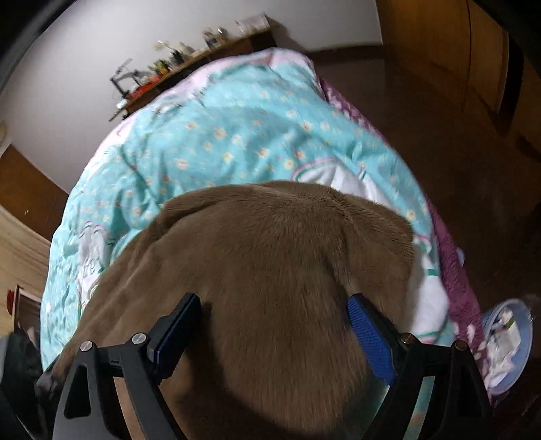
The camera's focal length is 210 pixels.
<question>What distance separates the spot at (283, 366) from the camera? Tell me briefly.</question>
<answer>I'd estimate 0.085 metres.</answer>
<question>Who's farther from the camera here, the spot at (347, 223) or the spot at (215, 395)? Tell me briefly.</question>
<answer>My answer is the spot at (347, 223).</answer>
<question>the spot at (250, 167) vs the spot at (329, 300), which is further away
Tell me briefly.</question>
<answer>The spot at (250, 167) sits farther back.</answer>
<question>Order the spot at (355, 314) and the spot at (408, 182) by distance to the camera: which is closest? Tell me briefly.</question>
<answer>I'd say the spot at (355, 314).</answer>
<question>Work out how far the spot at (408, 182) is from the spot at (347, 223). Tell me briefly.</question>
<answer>0.159 metres or so.</answer>
